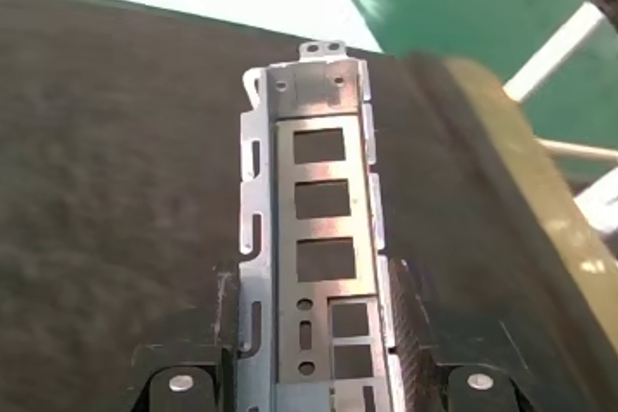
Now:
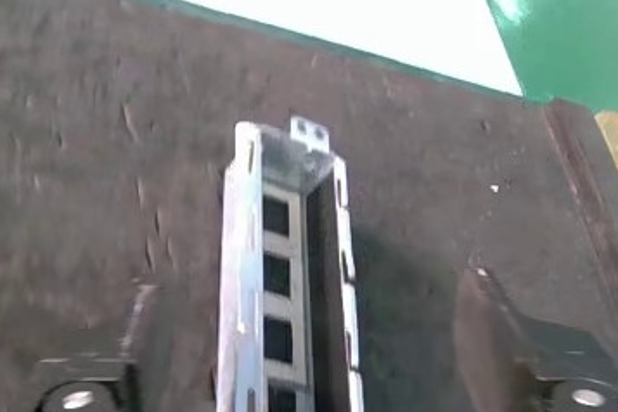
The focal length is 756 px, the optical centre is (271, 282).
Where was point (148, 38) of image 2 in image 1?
[38, 22]
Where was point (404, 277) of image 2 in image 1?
hidden
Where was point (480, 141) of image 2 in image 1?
hidden
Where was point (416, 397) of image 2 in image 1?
hidden
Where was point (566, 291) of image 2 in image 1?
[443, 209]
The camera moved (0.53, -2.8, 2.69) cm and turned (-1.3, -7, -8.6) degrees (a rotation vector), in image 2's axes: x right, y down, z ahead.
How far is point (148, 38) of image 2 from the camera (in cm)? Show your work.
Same point in image 1: (38, 22)
Lens distortion: small
Corrected for the turn = (38, 22) rotated by (1.3, 7, 8.6) degrees = (176, -15)
Parallax in y = -15 - 38 = -53 px
Pixels from centre = -15 - 282 = -297 px
Depth = (focal length * move down - pixels from centre * move ahead) / parallax = (756 * (-2.8) - (-297) * 2.69) / (-53) = (-2116.8 - (-798.93)) / (-53) = -1317.87 / (-53) = 24.9 cm
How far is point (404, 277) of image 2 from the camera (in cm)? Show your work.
Same point in image 1: hidden, so can't triangulate
Depth: about 25.1 cm
